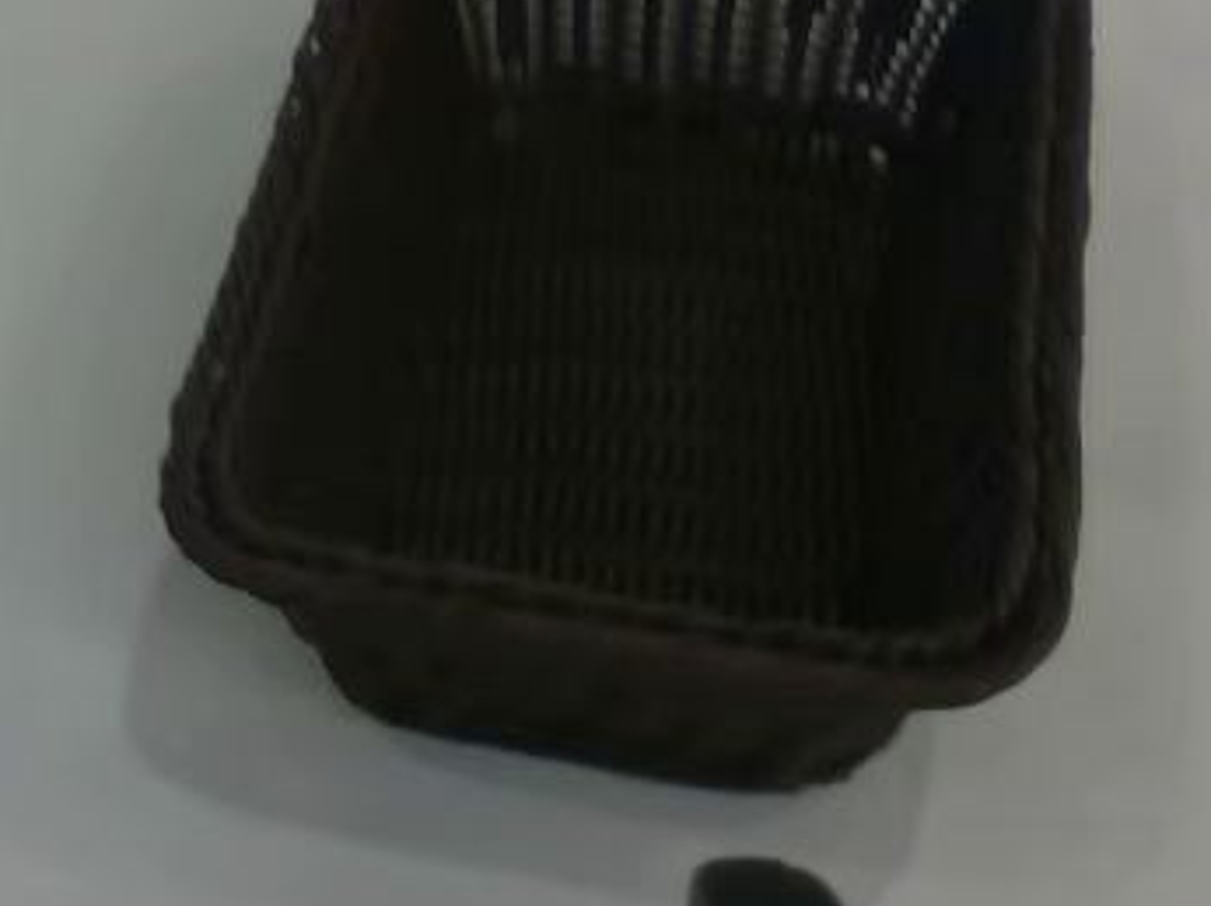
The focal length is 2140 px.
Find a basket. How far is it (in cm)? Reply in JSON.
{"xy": [659, 330], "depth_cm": 61.4}
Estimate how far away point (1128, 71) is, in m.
0.707
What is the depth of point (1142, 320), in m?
0.634
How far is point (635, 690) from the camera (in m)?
0.476
